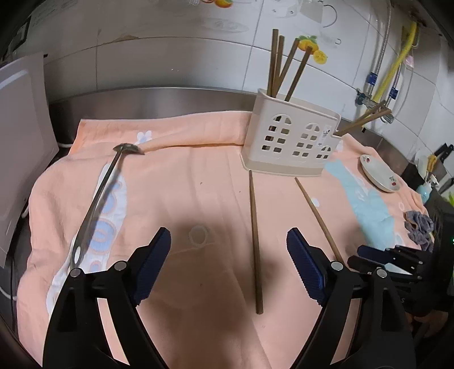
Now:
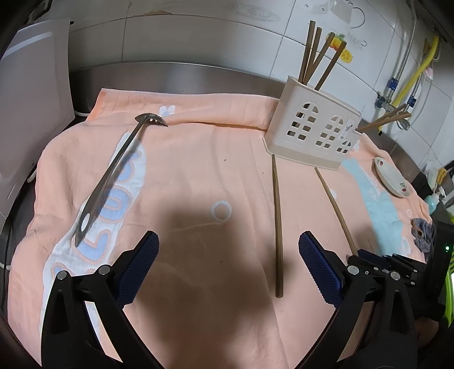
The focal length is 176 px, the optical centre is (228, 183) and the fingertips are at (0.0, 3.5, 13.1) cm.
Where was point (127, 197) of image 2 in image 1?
[112, 228]
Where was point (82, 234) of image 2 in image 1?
[76, 266]
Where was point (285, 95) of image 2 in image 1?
[256, 109]
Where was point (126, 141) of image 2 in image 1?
[106, 172]
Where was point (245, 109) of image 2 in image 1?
[219, 127]
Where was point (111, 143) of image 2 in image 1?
[93, 176]
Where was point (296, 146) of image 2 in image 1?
[273, 159]
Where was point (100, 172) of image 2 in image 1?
[86, 205]
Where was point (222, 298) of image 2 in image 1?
[203, 317]
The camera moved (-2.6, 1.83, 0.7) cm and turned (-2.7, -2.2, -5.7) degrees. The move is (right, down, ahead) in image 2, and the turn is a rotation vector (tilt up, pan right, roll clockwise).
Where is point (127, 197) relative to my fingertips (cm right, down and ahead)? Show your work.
In image 1: (112, 228)
Lens distortion: too large to triangulate
Estimated depth: about 18.6 cm
Right of the camera: about -12.2 cm
Down from the camera: about 1.6 cm
From the fingertips = (right, down, depth) - fingertips = (-12.2, 1.6, 18.6) - (0.0, 3.5, 13.1) = (-12.2, -1.9, 5.5) cm
Between the fingers? no
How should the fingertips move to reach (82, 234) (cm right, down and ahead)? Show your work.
In image 1: (76, 266)
Lens distortion: too large to triangulate
Estimated depth: about 13.6 cm
Right of the camera: about -16.1 cm
Down from the camera: about 5.6 cm
From the fingertips = (right, down, depth) - fingertips = (-16.1, 5.6, 13.6) - (0.0, 3.5, 13.1) = (-16.1, 2.1, 0.5) cm
Between the fingers? no
